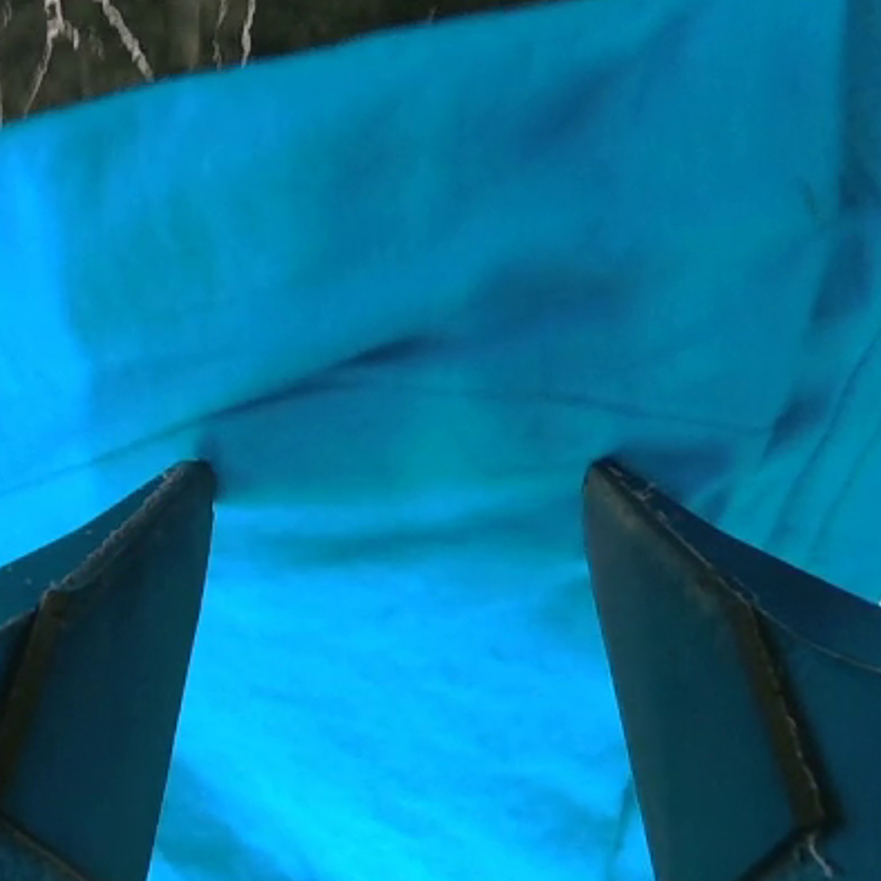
Question: How far ahead along the tool axis is the cloth near (x=419, y=269) from the TCP, in centimetres?
Answer: 2.0 centimeters

Question: aim check on the cloth near (x=419, y=269), tolerance 2 centimeters
Reply YES or NO.
Answer: NO

